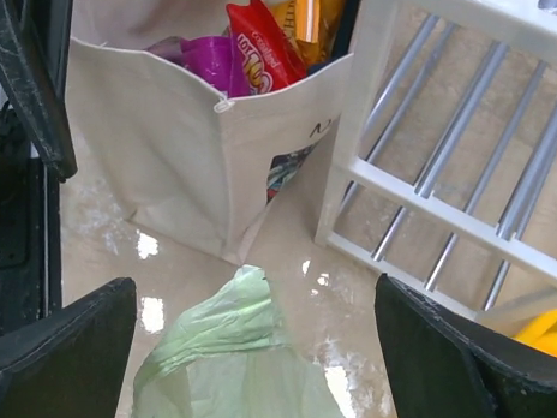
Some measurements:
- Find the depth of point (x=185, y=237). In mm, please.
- Depth: 498 mm.
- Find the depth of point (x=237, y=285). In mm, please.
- Depth: 130 mm.
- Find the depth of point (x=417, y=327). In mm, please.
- Depth: 109 mm.
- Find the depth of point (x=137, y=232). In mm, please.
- Depth: 515 mm.
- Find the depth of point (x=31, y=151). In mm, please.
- Depth: 548 mm.
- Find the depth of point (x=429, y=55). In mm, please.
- Depth: 588 mm.
